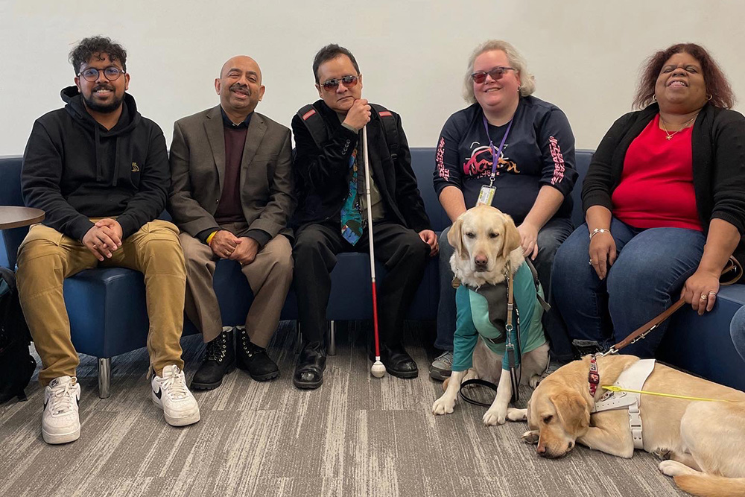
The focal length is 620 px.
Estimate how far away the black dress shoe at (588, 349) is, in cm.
242.4
